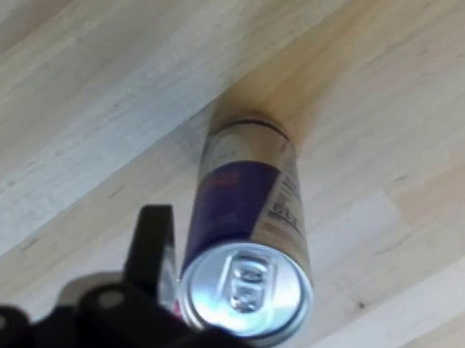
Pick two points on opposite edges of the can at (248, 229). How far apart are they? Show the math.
Real size ≈ 4.8 cm
Opposite edges: (188, 231), (304, 228)
Apparent size = √((304 - 188)² + (231 - 228)²) = 116 px
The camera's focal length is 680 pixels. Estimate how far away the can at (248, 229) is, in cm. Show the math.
Depth = focal length × real size / apparent size = 680 × 4.8 / 116 = 28.1 cm
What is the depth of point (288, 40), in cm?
35.7
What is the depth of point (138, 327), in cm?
10.4
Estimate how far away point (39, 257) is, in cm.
41.9
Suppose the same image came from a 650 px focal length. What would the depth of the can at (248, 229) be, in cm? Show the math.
Depth = focal length × real size / apparent size = 650 × 4.8 / 116 = 26.9 cm
